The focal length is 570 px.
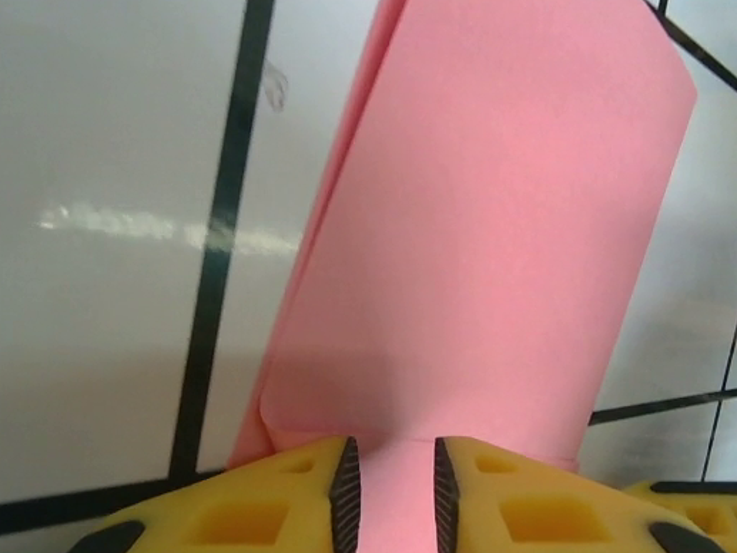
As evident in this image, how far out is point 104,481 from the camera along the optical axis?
0.239ft

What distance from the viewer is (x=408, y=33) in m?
0.087

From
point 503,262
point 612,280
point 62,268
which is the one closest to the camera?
point 62,268

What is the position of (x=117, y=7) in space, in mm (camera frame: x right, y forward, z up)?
(-28, 63, 30)

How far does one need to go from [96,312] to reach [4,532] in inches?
1.06

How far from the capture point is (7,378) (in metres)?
0.064

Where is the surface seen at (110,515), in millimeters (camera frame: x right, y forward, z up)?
(-33, 74, -31)

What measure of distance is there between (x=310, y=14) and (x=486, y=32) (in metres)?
0.036

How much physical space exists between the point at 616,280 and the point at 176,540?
118 millimetres

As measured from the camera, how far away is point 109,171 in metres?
0.066

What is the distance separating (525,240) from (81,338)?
0.083 meters

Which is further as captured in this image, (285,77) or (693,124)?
(693,124)

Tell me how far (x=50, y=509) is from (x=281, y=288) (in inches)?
1.53

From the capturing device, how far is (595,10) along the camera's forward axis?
0.376ft

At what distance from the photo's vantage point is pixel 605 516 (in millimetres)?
66

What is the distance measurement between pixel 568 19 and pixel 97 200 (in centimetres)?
9.4

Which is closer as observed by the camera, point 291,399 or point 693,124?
point 291,399

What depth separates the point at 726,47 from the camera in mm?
155

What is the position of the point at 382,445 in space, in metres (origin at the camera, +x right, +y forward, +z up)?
(0.003, 0.101, -0.030)

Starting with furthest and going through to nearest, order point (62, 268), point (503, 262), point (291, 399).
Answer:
1. point (503, 262)
2. point (291, 399)
3. point (62, 268)

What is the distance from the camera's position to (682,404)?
0.598 ft

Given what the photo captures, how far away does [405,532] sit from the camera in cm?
11.0

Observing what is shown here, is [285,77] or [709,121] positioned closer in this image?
[285,77]
